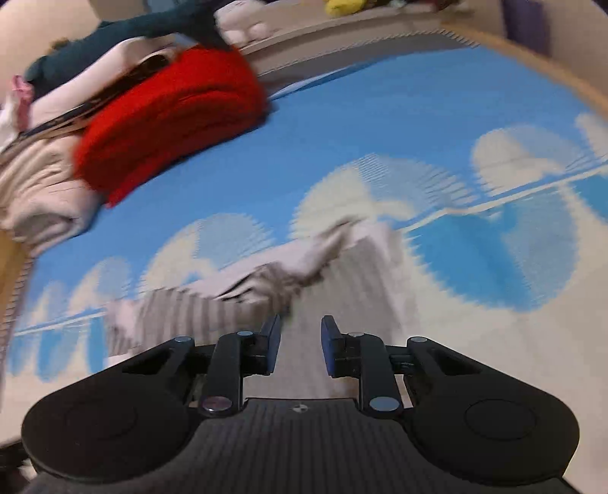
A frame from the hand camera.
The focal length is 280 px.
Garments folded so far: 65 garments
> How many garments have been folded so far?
So far, 65 garments have been folded.
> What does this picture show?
A black robotic gripper is held over a bed with a blue and cream patterned sheet, a crumpled striped cloth in the middle and a stack of folded fabrics at the upper left.
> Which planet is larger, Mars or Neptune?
Neptune is larger than Mars.
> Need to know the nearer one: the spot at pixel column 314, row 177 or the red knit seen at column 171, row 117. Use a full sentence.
Measured from the camera, the closer of the spot at pixel column 314, row 177 and the red knit seen at column 171, row 117 is the spot at pixel column 314, row 177.
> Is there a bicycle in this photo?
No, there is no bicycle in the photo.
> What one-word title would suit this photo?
Laundry
